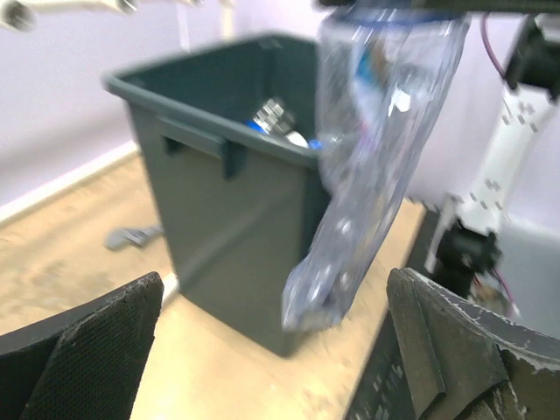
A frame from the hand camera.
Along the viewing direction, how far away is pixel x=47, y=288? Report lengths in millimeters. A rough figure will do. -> Looks like 610 millimeters.
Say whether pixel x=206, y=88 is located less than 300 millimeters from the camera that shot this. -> no
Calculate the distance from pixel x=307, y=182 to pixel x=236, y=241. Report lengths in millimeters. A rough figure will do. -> Around 141 millimeters, point to point.
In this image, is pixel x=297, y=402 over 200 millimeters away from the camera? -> yes
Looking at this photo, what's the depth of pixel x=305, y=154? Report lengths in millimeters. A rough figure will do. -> Close to 295 millimeters.
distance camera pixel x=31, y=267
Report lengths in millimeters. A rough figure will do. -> Its depth is about 645 millimeters.
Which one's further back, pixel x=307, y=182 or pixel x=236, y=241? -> Pixel x=236, y=241, it's more distant.
